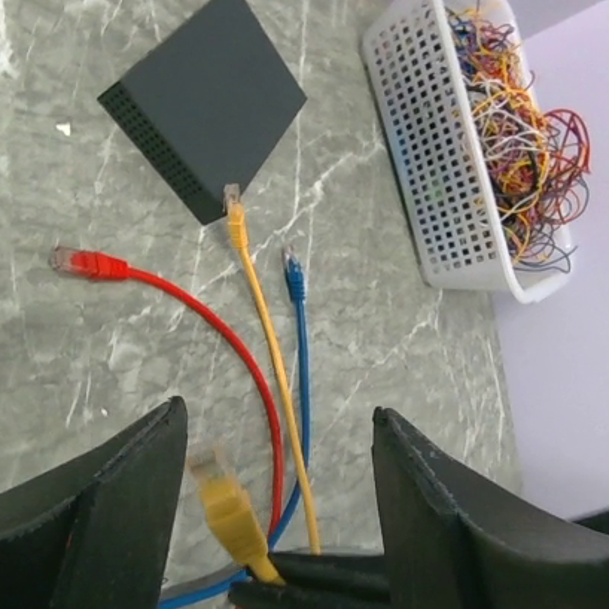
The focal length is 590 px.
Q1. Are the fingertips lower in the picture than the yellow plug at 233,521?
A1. No.

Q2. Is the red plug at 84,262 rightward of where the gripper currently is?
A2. no

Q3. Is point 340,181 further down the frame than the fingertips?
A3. No.

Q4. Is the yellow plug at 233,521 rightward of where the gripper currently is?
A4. no

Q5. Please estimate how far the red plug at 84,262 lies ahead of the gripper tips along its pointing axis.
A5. 14.6 centimetres in the pointing direction.

